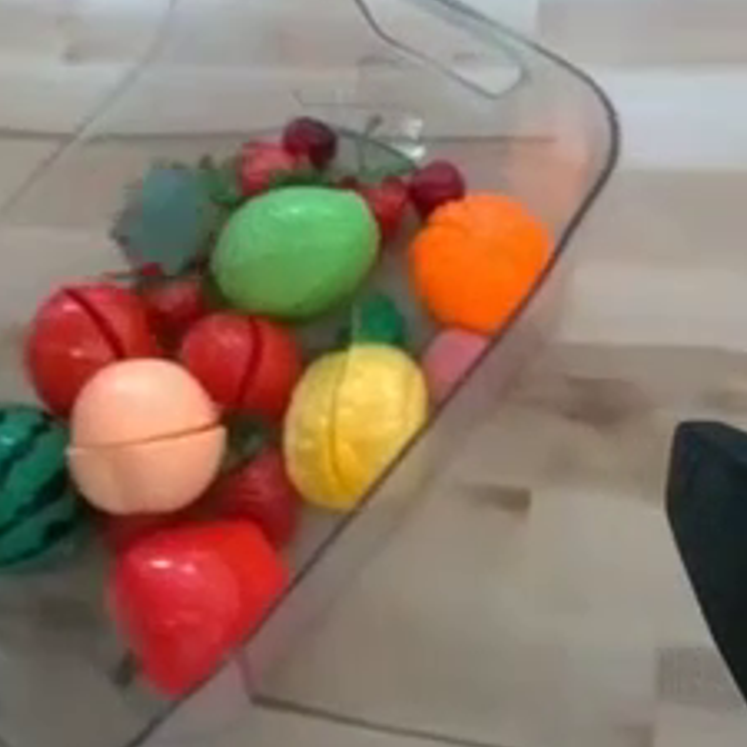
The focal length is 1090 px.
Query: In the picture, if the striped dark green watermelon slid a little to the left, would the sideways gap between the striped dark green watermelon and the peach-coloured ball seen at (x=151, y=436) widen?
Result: yes
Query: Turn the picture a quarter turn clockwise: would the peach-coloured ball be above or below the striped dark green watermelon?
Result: below
